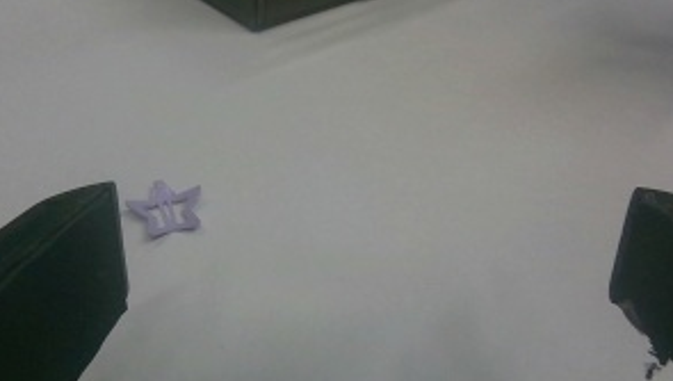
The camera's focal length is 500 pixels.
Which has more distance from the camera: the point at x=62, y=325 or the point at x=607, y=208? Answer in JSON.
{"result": "point at x=607, y=208"}
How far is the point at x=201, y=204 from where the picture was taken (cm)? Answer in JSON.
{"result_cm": 19.6}
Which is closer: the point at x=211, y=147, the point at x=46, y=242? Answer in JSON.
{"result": "point at x=46, y=242"}
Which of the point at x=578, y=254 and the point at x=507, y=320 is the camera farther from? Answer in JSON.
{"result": "point at x=578, y=254"}
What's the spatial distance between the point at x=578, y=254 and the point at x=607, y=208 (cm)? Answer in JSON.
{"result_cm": 3.8}
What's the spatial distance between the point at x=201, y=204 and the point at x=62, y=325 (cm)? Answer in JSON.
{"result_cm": 13.0}
